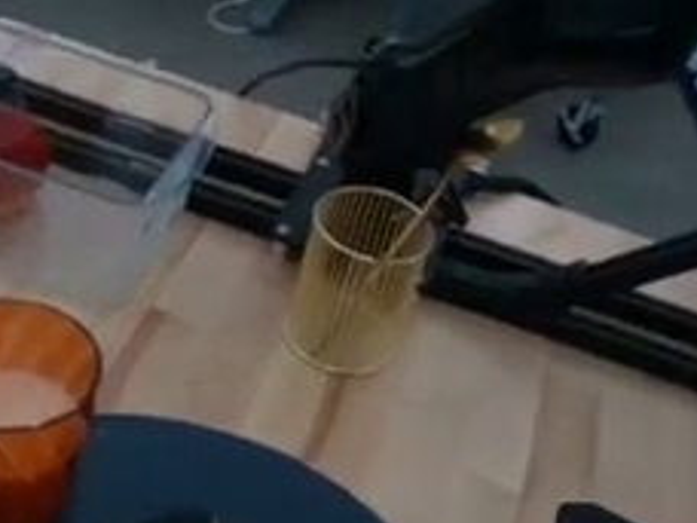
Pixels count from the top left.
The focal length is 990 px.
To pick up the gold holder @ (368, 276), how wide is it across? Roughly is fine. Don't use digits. eight centimetres
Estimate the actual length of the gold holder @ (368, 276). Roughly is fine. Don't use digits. thirteen centimetres
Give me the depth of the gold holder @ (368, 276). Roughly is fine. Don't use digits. sixty-three centimetres
